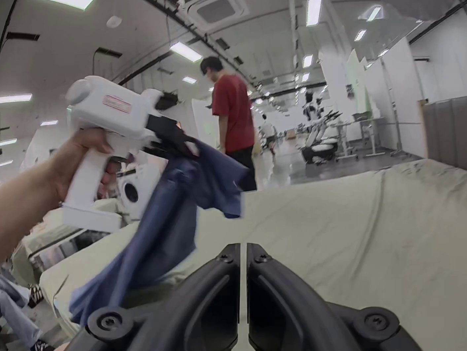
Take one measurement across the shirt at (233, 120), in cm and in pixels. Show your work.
Physical size ≈ 67.6 cm
Edges: (224, 75), (239, 150)
Size in the image = √((239 - 224)² + (150 - 75)²) = 76 px
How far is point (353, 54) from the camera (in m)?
2.899
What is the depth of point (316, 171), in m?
3.391
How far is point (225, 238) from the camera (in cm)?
66.4
